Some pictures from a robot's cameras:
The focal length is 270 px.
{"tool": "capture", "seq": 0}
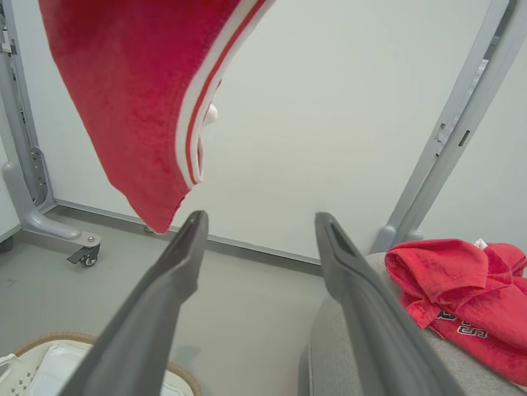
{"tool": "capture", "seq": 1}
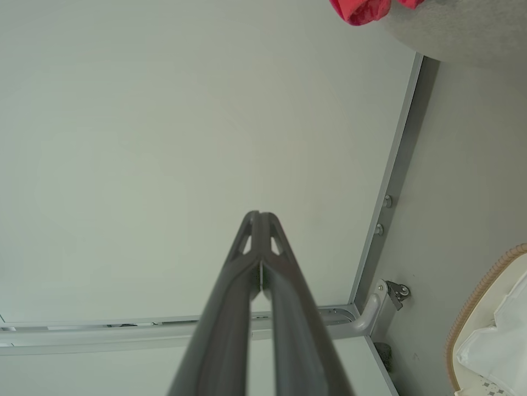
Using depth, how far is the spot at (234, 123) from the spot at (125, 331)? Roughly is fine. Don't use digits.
sixty-nine centimetres

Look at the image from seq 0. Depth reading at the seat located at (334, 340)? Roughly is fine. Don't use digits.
thirty-nine centimetres

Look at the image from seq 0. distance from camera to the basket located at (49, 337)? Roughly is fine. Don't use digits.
thirty-eight centimetres

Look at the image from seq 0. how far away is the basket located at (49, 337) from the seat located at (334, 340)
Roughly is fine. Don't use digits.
forty-three centimetres

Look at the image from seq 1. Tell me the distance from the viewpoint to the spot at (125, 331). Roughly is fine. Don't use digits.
seventy-eight centimetres

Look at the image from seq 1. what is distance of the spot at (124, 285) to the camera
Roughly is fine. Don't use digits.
seventy-nine centimetres

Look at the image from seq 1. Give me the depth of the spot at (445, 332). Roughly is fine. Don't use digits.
sixty-two centimetres

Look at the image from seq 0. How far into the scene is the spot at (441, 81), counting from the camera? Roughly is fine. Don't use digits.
fifty-four centimetres

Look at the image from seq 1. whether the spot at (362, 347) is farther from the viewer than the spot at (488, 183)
yep

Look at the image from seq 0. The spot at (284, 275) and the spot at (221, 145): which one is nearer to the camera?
the spot at (221, 145)

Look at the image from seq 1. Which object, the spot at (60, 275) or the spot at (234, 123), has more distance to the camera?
the spot at (60, 275)

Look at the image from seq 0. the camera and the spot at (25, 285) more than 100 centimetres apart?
nope

